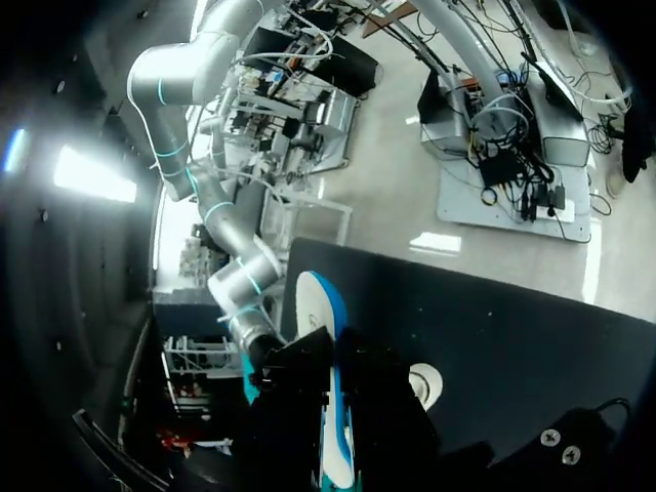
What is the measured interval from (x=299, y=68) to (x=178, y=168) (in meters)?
1.81

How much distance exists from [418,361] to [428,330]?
0.06 metres

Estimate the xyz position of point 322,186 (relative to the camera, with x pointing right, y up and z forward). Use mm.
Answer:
(-120, 659, 2090)

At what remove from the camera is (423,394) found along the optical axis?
10.10 inches

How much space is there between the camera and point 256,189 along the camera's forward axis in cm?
139.5

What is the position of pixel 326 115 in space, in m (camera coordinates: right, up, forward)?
(-0.069, 1.184, 1.606)

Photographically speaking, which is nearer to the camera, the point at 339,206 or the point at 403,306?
the point at 403,306

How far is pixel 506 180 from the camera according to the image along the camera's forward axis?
683mm

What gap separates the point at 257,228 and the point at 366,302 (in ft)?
3.35

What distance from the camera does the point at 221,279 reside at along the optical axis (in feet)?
1.33

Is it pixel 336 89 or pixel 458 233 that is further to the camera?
pixel 336 89

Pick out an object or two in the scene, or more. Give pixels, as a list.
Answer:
- insole (334,441)

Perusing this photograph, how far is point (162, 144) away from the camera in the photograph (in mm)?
288

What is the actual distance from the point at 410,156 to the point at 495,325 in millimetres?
1279

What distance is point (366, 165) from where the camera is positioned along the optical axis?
159.1cm

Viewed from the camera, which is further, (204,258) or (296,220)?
(204,258)

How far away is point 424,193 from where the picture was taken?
1.15 meters

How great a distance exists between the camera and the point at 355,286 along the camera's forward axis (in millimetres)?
489
